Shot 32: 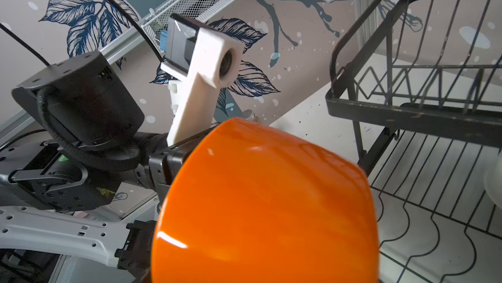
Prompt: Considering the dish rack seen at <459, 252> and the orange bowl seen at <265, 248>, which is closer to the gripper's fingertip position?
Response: the orange bowl

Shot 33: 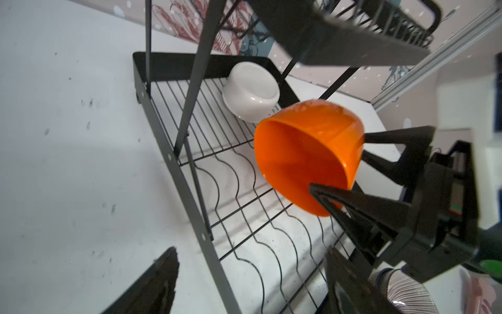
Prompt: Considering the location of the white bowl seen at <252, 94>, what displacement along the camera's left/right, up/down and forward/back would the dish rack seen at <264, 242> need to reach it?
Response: 1.8cm to the left; 21.9cm up; 3.9cm forward

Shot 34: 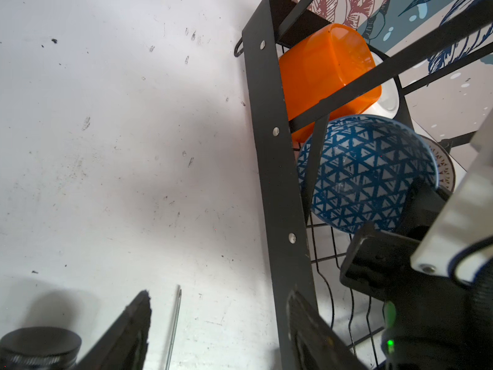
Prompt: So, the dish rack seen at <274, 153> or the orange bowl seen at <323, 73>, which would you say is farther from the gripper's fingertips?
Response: the orange bowl

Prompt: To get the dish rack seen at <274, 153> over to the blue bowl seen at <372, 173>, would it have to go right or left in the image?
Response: right

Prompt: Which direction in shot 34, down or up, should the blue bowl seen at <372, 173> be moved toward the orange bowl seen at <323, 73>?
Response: up

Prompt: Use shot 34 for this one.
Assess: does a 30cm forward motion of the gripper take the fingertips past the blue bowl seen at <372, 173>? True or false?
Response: true

